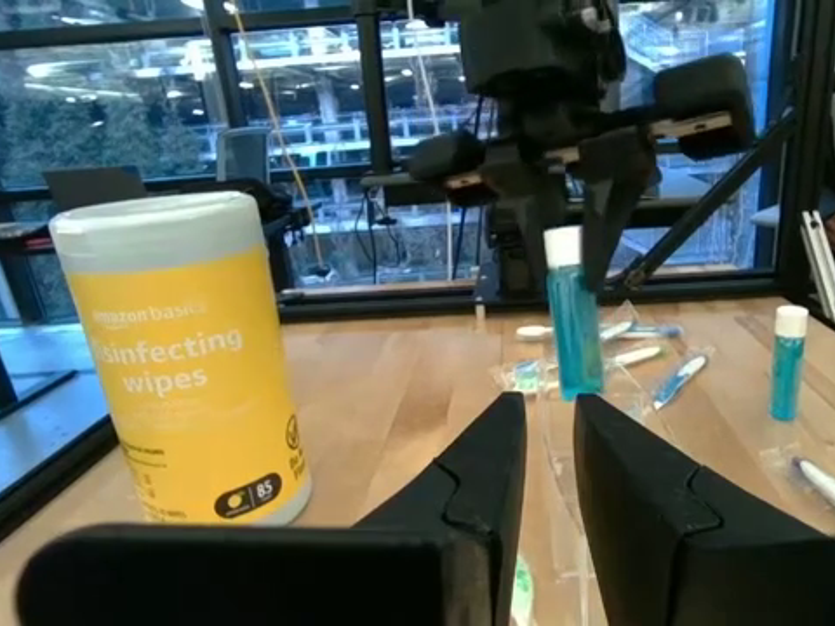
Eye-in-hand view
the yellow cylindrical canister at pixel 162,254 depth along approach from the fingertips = 18.7 centimeters
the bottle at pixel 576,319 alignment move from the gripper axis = 3.3 centimeters right / 4.6 centimeters down
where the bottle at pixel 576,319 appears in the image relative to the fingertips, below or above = above
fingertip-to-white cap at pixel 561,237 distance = 19.7 centimeters
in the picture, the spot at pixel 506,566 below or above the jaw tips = below
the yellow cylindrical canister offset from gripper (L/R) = 18.3 centimeters left
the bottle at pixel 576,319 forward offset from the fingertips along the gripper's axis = 18.3 centimeters
